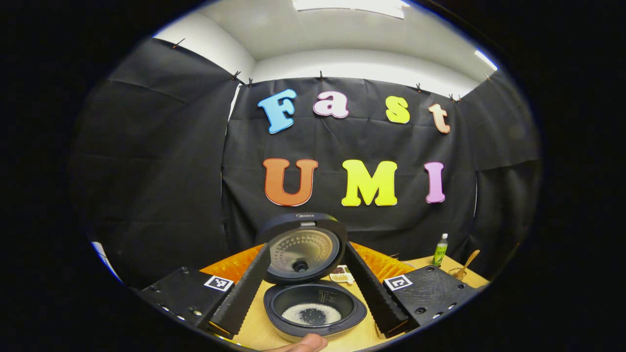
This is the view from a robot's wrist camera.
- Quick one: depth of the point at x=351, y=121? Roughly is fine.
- about 91 centimetres
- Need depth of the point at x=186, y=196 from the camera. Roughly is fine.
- about 62 centimetres
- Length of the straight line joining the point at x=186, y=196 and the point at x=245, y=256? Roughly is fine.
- about 79 centimetres
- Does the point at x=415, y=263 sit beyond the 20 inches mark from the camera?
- yes
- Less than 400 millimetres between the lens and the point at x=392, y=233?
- no
